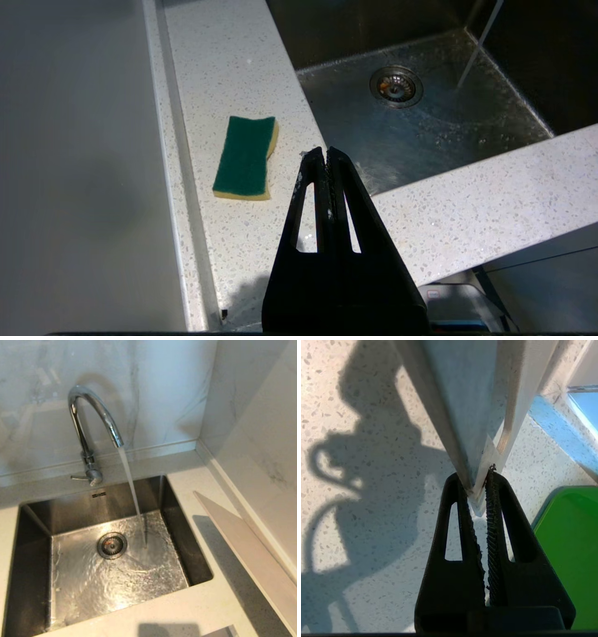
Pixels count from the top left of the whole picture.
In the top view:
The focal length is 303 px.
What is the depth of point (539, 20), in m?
0.560
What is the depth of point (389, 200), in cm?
32.4
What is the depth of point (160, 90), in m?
0.387
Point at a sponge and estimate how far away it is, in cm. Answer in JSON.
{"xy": [245, 156], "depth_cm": 36.8}
